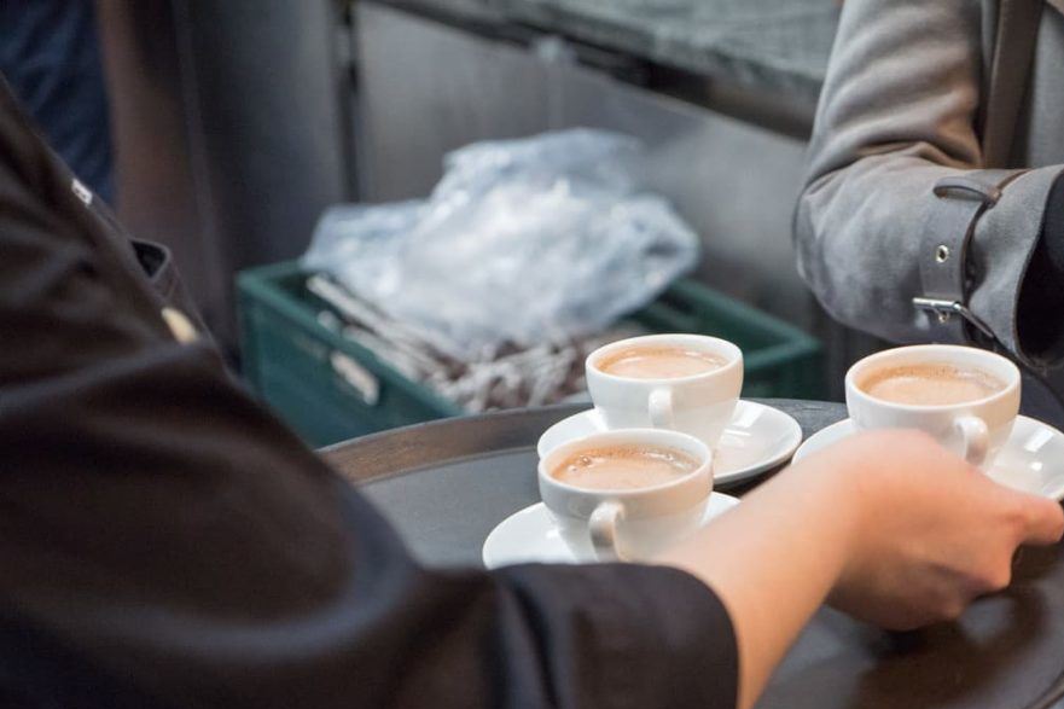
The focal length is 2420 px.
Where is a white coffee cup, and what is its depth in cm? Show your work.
Pixel: (627, 507)
Endpoints: (551, 513), (711, 486)
Apparent size = √((711 - 551)² + (513 - 486)²) = 162 px
Actual size ≈ 7.6 cm
Depth = focal length × actual size / apparent size = 2420 × 7.6 / 162 = 113.5 cm
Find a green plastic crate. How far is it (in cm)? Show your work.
Pixel: (393, 400)
Endpoints: (244, 365), (818, 346)
Apparent size = √((818 - 244)² + (365 - 346)²) = 574 px
Actual size ≈ 56.3 cm
Depth = focal length × actual size / apparent size = 2420 × 56.3 / 574 = 237.4 cm
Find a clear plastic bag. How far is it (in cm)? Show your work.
Pixel: (515, 244)
Endpoints: (307, 266), (685, 225)
Apparent size = √((685 - 307)² + (266 - 225)²) = 380 px
Actual size ≈ 37.4 cm
Depth = focal length × actual size / apparent size = 2420 × 37.4 / 380 = 238.2 cm
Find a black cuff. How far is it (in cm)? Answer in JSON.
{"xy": [1063, 282], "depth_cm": 129.6}
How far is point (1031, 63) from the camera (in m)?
1.38
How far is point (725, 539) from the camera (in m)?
1.03
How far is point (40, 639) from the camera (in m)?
0.92
